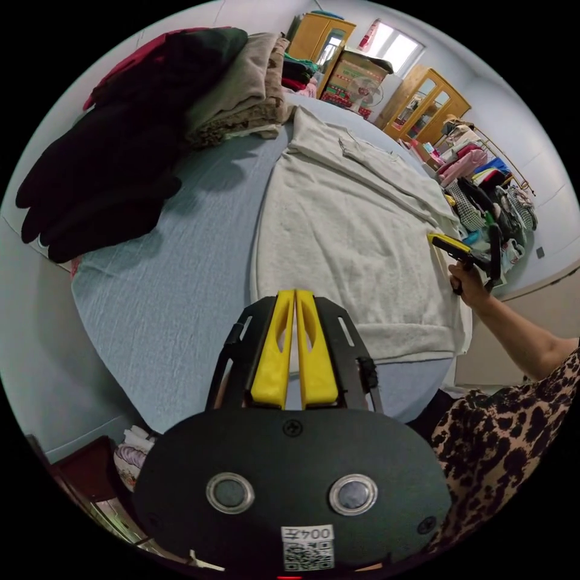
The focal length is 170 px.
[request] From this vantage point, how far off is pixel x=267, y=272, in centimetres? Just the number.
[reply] 20.1
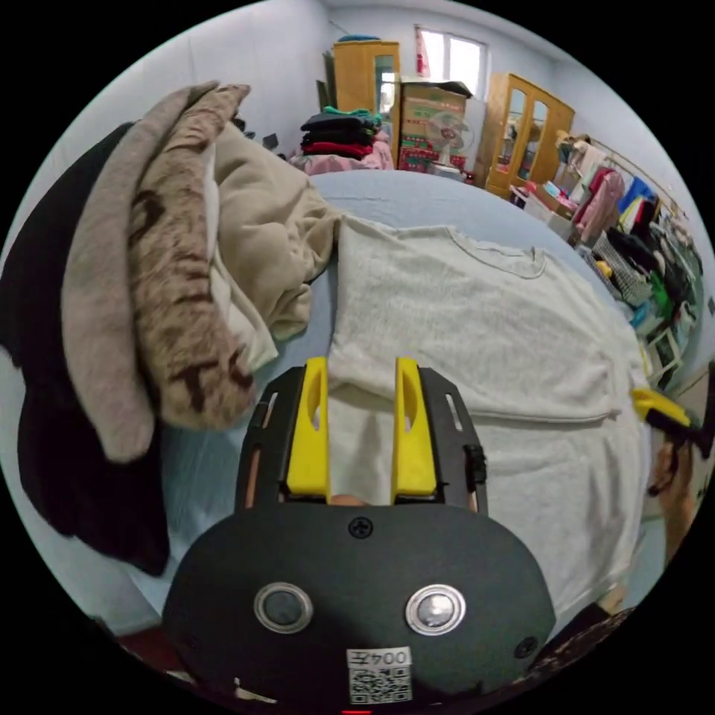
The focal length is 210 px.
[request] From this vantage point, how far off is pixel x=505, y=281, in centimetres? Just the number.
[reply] 26.6
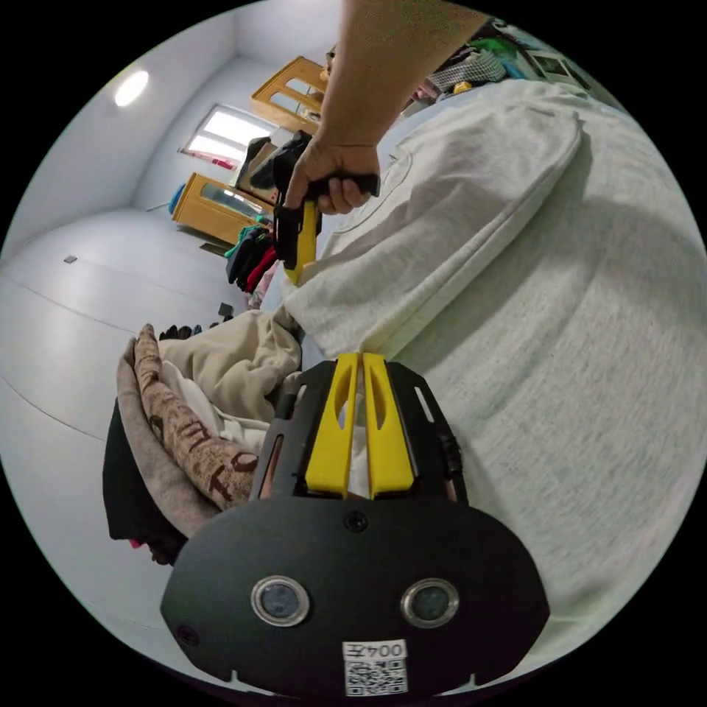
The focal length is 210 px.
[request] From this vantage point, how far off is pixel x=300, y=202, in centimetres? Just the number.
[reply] 17.6
